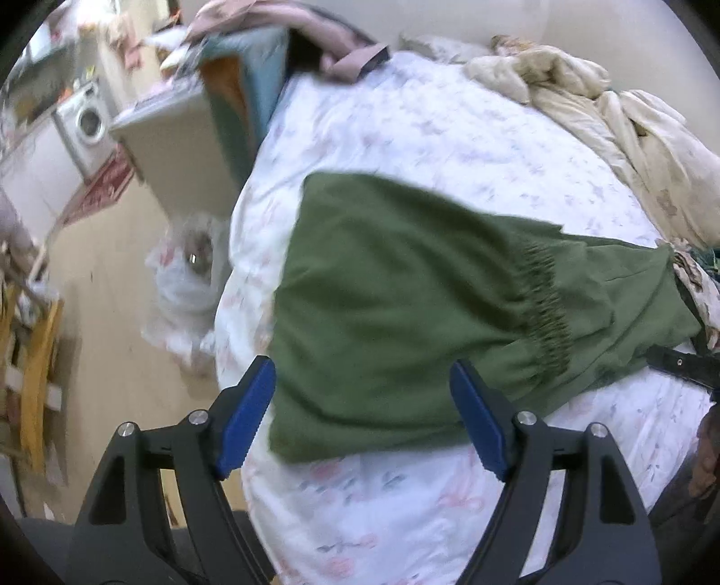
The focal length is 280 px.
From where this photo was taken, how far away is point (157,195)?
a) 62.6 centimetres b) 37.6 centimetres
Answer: a
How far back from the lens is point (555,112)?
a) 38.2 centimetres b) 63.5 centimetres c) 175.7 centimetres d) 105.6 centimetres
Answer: b
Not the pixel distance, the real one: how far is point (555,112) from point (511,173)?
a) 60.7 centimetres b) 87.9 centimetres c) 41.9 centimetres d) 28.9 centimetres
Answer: a
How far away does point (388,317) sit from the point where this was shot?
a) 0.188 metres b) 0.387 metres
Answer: a
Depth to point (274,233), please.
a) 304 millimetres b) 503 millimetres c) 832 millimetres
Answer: a
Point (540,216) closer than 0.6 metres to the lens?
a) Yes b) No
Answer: a
